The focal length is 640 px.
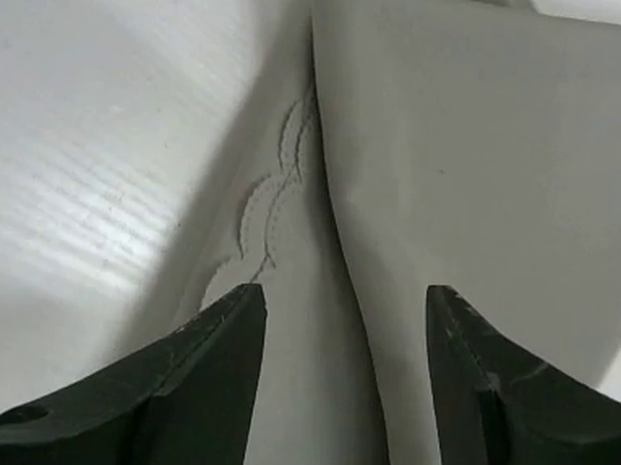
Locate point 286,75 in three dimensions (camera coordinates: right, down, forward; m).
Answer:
(-0.009, -0.059, 0.241)

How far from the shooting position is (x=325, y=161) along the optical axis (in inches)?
9.80

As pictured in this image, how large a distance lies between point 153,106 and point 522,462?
18.9cm

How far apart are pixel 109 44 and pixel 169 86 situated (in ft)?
0.075

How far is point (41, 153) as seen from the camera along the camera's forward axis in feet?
0.656

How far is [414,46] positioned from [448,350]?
201 mm

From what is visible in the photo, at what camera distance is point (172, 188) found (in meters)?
0.223

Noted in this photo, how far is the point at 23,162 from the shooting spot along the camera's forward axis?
19.7 cm

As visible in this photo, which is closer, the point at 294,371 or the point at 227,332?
the point at 227,332

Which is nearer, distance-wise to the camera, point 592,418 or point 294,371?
point 592,418

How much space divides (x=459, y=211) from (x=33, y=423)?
0.805ft

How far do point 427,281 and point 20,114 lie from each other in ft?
0.541

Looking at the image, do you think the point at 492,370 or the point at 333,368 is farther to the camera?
the point at 333,368

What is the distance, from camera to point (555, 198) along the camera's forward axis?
341mm

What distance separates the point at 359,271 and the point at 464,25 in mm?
137

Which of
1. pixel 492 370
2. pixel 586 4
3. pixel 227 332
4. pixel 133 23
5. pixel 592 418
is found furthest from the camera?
pixel 586 4

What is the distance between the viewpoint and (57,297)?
0.201 m

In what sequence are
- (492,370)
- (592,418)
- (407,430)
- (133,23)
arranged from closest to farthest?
(592,418)
(492,370)
(133,23)
(407,430)

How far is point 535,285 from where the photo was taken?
33.2 cm

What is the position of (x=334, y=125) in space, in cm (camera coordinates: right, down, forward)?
(1.0, -4.2, 24.8)

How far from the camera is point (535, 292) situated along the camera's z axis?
0.332m

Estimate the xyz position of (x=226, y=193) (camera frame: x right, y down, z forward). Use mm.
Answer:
(-29, -14, 229)

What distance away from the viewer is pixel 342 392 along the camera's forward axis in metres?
0.255
